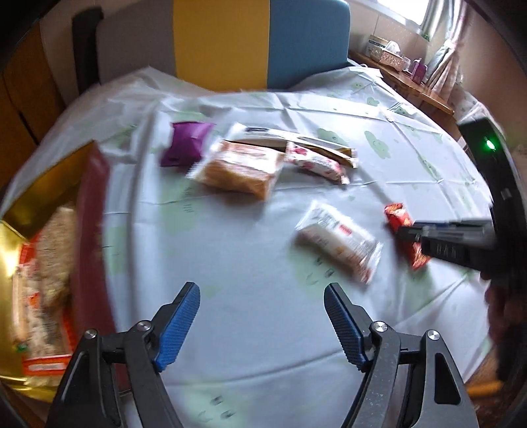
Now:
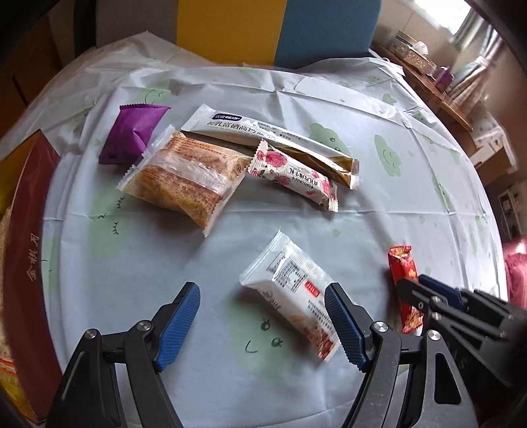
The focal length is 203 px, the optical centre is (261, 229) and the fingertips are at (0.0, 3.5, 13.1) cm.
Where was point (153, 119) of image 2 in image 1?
[204, 130]
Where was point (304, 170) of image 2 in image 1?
[321, 158]
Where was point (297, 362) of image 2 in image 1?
[348, 288]
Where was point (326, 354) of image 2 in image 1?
[367, 278]
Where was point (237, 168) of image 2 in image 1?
[278, 159]
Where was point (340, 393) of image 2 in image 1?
[387, 315]
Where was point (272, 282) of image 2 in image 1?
[318, 225]
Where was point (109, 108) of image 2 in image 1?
[157, 126]
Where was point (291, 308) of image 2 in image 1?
[335, 241]
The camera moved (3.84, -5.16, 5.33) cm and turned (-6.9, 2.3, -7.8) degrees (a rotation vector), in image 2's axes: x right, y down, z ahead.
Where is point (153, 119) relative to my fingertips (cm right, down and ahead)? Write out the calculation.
In image 1: (204, 130)
Lens distortion: too large to triangulate
Depth ≈ 13.9 cm
Right of the camera ≈ -9.5 cm
Down from the camera ≈ -9.7 cm
Offset = (right, down, depth) - fingertips = (-9.5, -9.7, 13.9) - (0.0, 3.5, 13.1) = (-9.5, -13.2, 0.8) cm
Is that point where the fingertips would close? no
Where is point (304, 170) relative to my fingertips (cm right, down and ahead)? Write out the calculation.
In image 1: (321, 158)
Lens distortion: too large to triangulate
Depth ≈ 15.6 cm
Right of the camera ≈ 3.5 cm
Down from the camera ≈ -4.8 cm
Offset = (right, down, depth) - fingertips = (3.5, -4.8, 15.6) - (0.0, 3.5, 13.1) = (3.5, -8.3, 2.5) cm
Is that point where the fingertips would close? no
